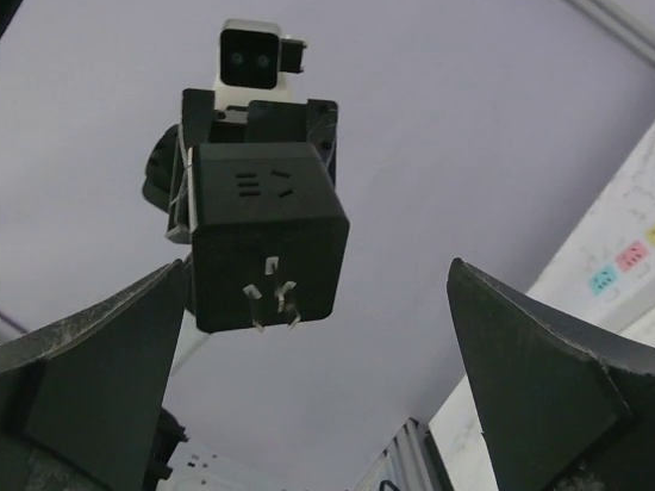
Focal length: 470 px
the black plug cube span across: 5.7 cm
3D distance between the black plug cube at x=268, y=204 and the white power strip at x=636, y=249: 54.7 cm
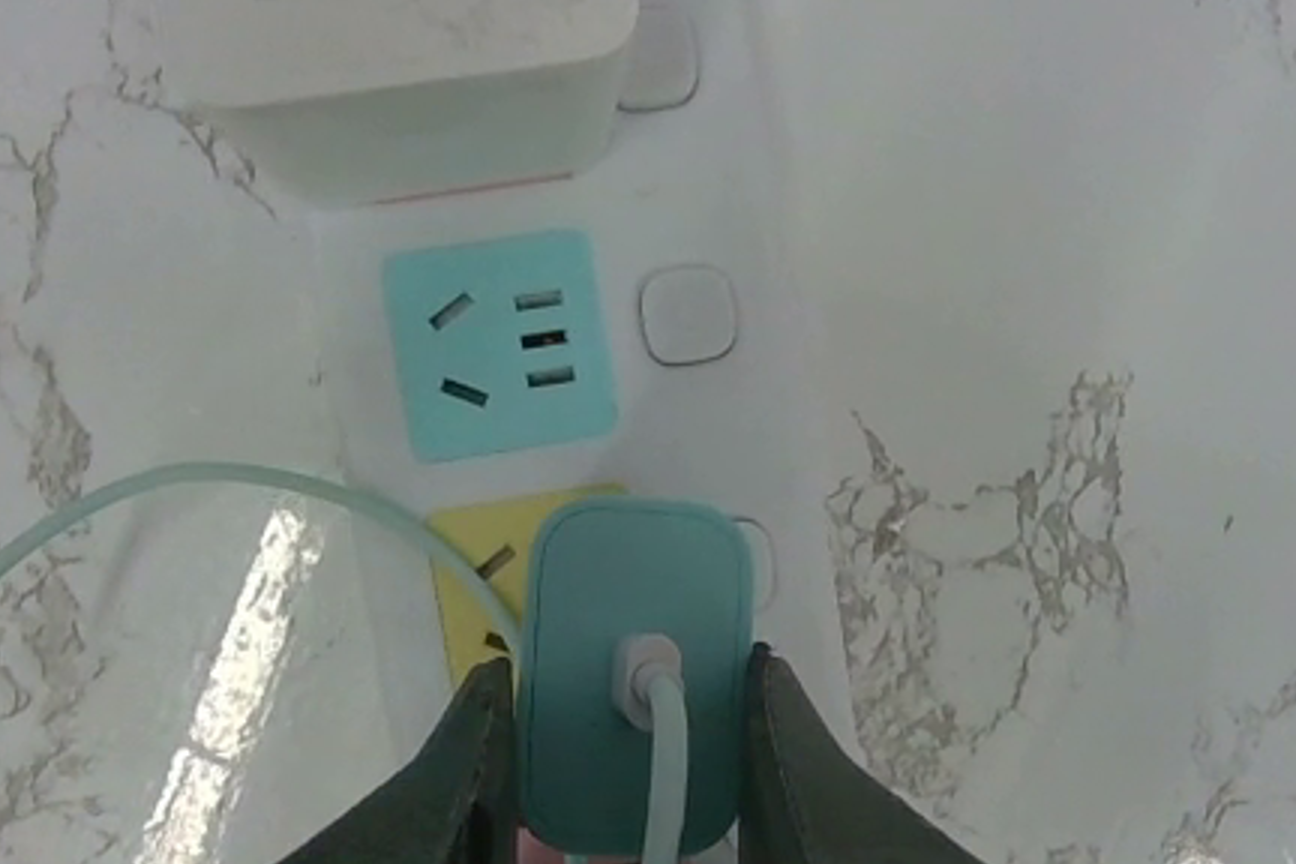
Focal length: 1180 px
the free teal socket at x=499, y=340 span across: 3.9 cm
3D distance between the white power strip at x=727, y=436 and the free teal socket at x=499, y=340: 4.7 cm
